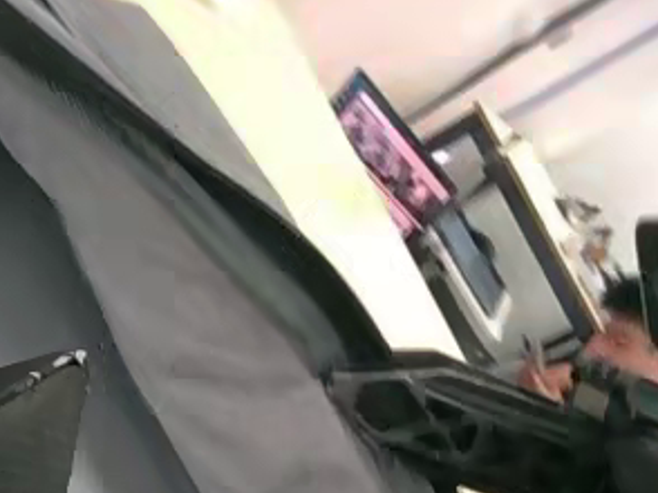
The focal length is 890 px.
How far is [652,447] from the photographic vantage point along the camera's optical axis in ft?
0.703

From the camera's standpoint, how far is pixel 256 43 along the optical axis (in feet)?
2.396

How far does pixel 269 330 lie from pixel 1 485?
0.162 metres

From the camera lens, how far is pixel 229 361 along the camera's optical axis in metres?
0.229

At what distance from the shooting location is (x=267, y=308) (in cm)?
23.6

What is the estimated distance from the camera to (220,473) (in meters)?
0.222

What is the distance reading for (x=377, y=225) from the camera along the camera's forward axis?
0.775 meters

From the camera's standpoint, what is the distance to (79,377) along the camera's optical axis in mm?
99

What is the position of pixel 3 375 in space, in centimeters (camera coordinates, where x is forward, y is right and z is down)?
(8.6, -3.3, 1.3)

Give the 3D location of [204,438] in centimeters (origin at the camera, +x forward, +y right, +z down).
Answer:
(22.2, -3.2, 4.9)

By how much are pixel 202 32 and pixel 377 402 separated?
0.437 m

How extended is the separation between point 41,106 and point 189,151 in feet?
0.125

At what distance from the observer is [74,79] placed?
0.218 m

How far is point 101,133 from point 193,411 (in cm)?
7.5

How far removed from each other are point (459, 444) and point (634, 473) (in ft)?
0.147

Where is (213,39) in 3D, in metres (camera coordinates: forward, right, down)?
(0.633, -0.083, -0.147)

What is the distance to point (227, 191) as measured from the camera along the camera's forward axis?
231 millimetres
